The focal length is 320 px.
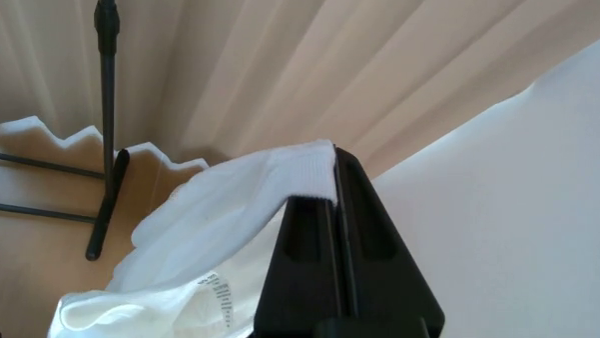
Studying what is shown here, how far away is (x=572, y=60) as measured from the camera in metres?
0.812

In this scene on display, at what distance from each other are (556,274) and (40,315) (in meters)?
1.392

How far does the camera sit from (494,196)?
909mm

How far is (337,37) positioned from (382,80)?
19.8 cm

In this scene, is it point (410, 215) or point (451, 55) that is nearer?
point (451, 55)

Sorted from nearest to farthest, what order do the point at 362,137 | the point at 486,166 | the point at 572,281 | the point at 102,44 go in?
the point at 102,44 → the point at 572,281 → the point at 486,166 → the point at 362,137

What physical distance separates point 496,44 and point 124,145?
4.065ft

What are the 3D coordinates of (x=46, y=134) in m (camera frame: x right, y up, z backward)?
(-0.910, 0.124, -1.162)

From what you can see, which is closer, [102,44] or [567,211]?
[102,44]

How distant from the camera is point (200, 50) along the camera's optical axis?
0.835 metres

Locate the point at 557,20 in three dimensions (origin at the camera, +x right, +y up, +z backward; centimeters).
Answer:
(58.6, 33.7, -72.5)

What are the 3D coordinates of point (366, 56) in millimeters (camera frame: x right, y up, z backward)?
(171, 286, -824)

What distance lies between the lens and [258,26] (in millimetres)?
766

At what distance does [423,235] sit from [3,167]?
141.7 centimetres

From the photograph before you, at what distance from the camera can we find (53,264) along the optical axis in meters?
1.017

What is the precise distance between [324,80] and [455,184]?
1.774ft

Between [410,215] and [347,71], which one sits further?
[410,215]

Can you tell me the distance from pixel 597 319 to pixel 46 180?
1.566m

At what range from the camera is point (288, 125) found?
3.588 feet

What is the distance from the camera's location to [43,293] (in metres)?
0.977

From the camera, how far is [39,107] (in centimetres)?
104.5

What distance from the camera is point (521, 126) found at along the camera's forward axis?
88.8 centimetres

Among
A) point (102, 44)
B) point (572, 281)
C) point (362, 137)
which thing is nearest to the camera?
point (102, 44)
